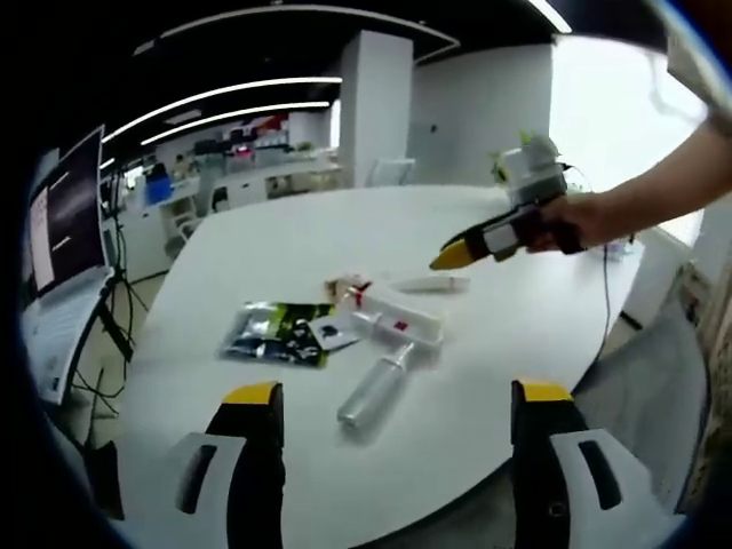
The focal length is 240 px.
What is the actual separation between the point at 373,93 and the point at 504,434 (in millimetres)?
3026

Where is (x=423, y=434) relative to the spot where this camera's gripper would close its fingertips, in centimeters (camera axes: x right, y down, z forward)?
(3.6, 9.9, 7.8)

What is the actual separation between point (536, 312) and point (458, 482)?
31.6 centimetres

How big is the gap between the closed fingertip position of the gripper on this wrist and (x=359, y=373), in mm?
157

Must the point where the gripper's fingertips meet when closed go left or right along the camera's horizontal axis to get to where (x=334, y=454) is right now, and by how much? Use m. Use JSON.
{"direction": "left", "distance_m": 0.049}

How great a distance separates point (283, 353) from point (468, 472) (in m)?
0.252

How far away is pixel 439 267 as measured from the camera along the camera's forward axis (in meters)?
0.262

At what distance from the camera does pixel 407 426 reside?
0.210 metres

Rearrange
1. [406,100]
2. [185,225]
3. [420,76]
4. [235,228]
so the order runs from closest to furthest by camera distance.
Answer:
[235,228], [185,225], [406,100], [420,76]

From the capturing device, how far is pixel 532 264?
526 millimetres

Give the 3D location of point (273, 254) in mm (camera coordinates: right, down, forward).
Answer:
(-269, -63, 513)

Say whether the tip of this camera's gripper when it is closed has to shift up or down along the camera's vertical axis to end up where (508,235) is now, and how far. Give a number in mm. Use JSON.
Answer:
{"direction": "up", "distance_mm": 99}

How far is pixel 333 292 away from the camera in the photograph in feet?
1.310

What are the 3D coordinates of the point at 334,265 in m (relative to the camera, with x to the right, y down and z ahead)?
(-0.111, -0.032, 0.477)

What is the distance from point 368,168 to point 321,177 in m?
1.756

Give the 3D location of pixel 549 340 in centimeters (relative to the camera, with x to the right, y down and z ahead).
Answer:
(24.8, 9.1, 31.0)

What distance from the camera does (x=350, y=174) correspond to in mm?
2667

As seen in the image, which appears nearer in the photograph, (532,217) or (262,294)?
(532,217)

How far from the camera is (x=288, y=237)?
1.977 ft

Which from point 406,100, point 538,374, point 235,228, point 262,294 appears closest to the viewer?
point 538,374

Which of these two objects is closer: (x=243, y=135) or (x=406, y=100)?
(x=406, y=100)

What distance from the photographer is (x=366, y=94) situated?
211.3 centimetres

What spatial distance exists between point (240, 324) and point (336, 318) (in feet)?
0.498

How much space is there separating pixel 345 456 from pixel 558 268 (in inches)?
24.47

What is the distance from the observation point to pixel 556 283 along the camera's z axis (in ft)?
1.501

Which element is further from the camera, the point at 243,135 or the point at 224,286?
the point at 243,135

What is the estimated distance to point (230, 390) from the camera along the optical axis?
0.722 feet
